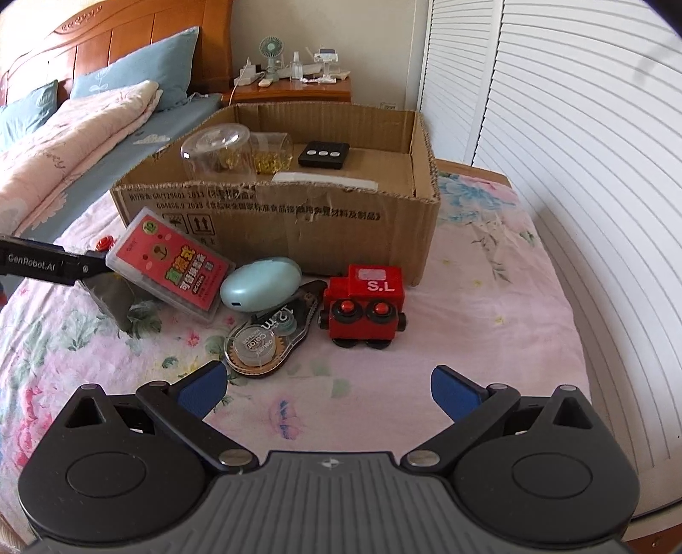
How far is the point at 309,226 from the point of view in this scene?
0.670 ft

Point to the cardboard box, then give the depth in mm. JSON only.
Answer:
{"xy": [299, 222], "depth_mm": 204}

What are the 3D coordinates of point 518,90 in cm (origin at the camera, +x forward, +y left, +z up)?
(43.6, -36.0, 38.7)

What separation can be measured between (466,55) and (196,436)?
1037 millimetres

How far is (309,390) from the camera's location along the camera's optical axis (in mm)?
181

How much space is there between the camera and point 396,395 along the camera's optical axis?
0.178 m

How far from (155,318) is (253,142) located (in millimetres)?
206

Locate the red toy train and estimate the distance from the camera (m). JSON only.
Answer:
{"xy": [365, 305], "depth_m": 0.192}

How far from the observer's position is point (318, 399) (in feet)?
0.580

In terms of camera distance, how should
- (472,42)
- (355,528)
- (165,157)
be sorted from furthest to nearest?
(472,42)
(165,157)
(355,528)

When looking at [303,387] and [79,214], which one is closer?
[303,387]

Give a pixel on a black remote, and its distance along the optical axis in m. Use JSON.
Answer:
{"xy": [324, 154], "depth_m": 0.346}

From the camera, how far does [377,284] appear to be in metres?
0.202

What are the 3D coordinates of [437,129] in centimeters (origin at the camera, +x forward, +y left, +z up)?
(103.4, -40.5, 61.3)

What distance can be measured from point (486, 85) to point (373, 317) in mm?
708

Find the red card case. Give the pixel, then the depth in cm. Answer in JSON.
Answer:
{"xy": [171, 266], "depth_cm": 20.1}

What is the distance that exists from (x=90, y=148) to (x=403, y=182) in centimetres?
87.6

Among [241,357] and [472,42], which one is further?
[472,42]

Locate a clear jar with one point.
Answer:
(215,149)

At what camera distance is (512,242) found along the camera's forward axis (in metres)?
0.275

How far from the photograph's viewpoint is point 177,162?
283 mm

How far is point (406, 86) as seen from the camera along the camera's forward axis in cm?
124.1
